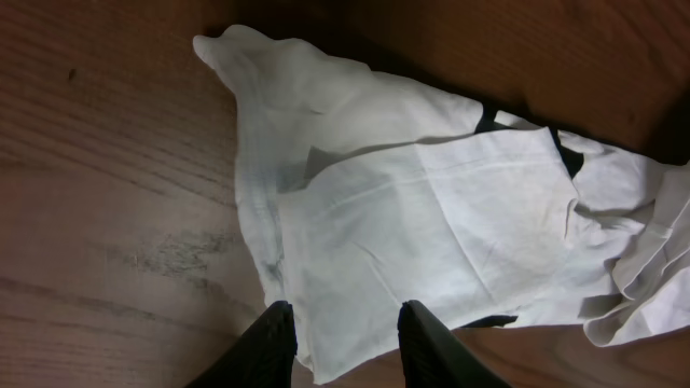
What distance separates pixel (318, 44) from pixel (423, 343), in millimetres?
approximately 165 mm

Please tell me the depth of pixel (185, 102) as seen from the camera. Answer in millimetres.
approximately 180 mm

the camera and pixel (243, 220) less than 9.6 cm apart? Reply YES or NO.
NO

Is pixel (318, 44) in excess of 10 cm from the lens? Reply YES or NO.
YES

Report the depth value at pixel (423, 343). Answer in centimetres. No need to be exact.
approximately 7 cm

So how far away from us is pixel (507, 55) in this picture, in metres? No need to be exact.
approximately 0.22 m

